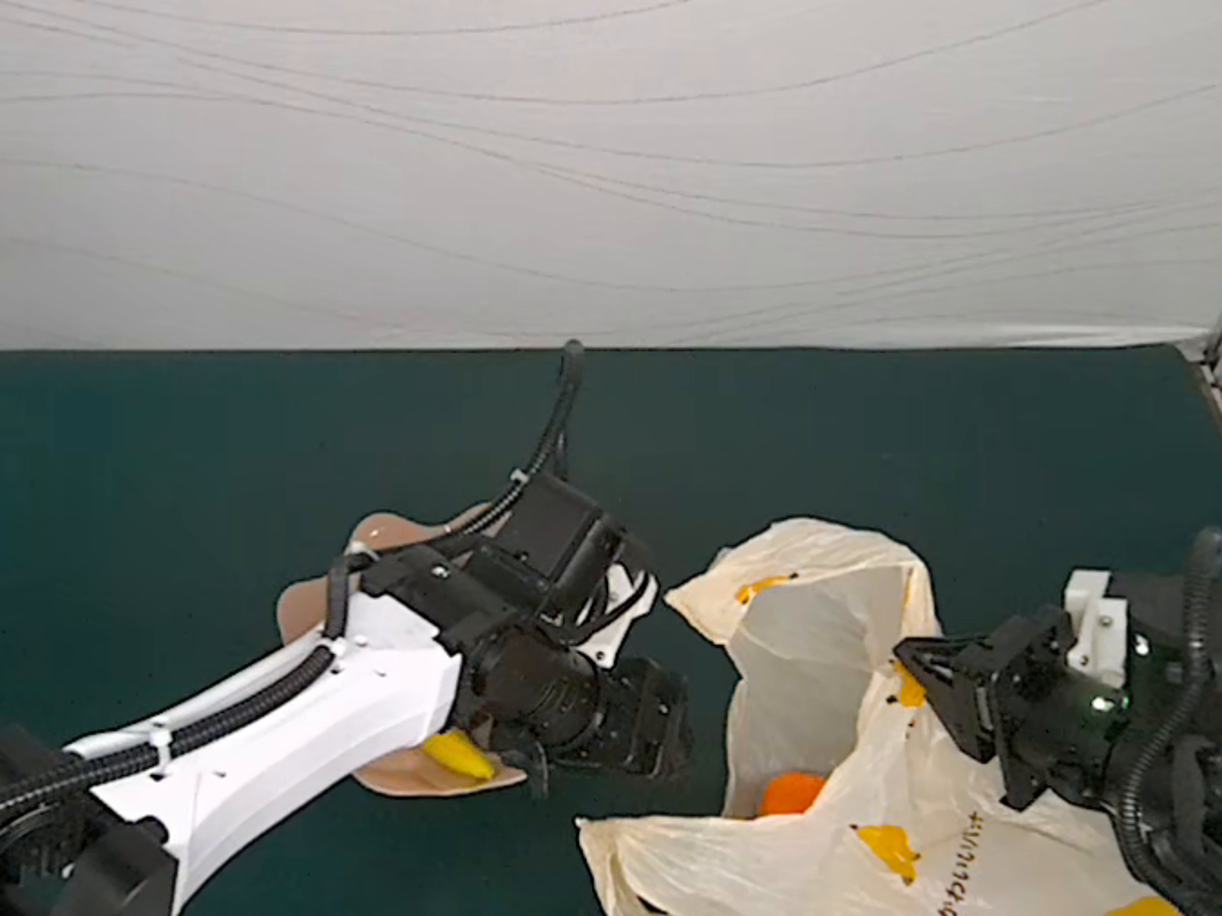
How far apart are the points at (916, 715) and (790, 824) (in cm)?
9.9
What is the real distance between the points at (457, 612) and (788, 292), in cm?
68.1
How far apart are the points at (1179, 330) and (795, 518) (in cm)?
63.8
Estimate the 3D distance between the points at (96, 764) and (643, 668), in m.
0.358
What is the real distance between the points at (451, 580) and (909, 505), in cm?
63.8
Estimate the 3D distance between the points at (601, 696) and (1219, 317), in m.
0.830
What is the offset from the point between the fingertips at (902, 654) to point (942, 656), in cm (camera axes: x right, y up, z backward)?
1.8, 0.2, 2.1
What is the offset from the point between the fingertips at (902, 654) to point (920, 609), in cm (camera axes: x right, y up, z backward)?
1.2, 2.7, -0.3
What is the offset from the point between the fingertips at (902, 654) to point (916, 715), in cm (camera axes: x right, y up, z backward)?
-0.2, -3.0, 3.8
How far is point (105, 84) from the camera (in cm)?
105.3
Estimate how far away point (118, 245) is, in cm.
118.0
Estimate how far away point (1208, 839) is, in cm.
58.6
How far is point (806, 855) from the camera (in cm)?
71.7
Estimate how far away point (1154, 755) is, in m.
0.601
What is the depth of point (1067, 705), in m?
0.679
